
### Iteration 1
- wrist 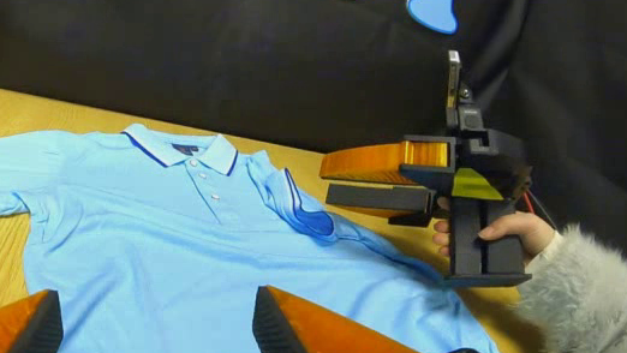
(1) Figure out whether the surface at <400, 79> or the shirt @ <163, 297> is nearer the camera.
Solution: The shirt @ <163, 297>.
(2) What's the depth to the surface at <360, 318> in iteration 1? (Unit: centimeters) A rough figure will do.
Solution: ~29cm.
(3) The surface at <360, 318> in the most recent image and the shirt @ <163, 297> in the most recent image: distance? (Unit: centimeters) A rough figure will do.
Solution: ~15cm.

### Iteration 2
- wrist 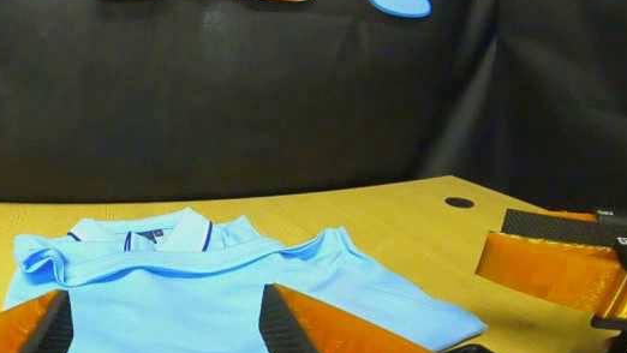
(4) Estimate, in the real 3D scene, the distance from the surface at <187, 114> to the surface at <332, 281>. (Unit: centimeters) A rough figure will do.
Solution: ~31cm.
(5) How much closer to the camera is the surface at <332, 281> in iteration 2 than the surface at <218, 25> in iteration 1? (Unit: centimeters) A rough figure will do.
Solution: 19cm.
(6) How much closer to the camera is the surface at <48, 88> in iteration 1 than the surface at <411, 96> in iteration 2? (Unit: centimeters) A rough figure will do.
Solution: 20cm.
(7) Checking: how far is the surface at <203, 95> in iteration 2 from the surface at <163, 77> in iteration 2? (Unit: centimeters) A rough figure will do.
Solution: ~6cm.
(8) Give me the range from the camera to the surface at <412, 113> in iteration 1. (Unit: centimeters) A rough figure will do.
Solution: ~79cm.
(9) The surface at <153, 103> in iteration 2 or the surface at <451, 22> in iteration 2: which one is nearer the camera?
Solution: The surface at <153, 103> in iteration 2.
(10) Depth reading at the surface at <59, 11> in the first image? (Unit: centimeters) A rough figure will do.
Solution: ~42cm.
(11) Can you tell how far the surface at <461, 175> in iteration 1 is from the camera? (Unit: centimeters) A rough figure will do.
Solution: ~30cm.
